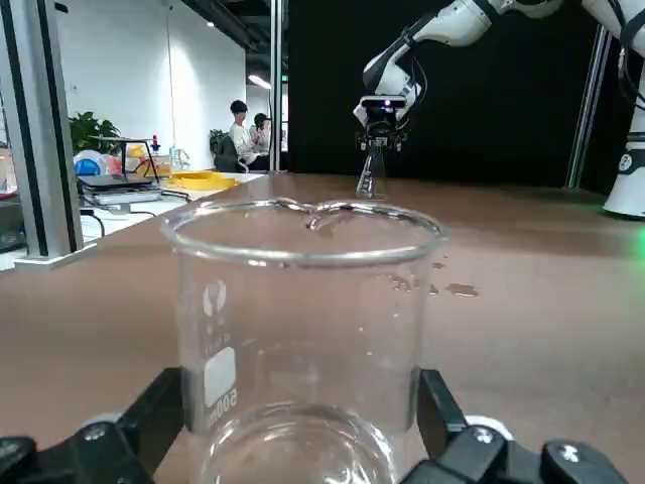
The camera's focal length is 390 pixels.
From the wrist camera view, how far is the liquid at (289, 443) from the fingertips (centimetres)?
Answer:
~3.0 cm.
